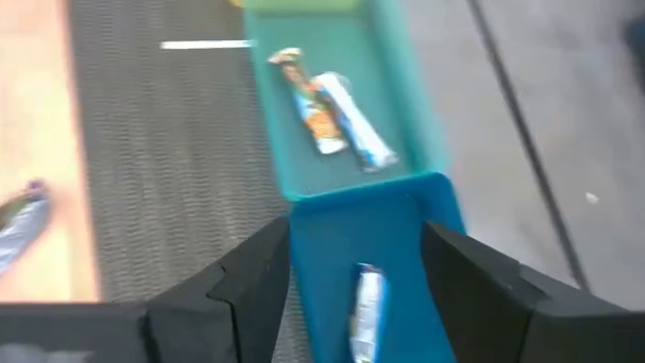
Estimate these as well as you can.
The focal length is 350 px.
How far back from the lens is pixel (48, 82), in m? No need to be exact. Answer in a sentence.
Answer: The estimated depth of pixel (48, 82) from the camera is 0.35 m.
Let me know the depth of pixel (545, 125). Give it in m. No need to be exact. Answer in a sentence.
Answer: In this image, the depth of pixel (545, 125) is roughly 1.71 m.
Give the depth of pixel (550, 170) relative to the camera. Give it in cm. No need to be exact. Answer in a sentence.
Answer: Along the camera's viewing axis, pixel (550, 170) is 165 cm out.
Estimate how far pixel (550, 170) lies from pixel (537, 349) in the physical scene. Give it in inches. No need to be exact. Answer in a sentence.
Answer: The distance of pixel (537, 349) from pixel (550, 170) is about 76 in.
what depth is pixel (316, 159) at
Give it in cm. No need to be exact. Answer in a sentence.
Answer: Along the camera's viewing axis, pixel (316, 159) is 41 cm out.
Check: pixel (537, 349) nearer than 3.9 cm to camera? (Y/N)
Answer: N.
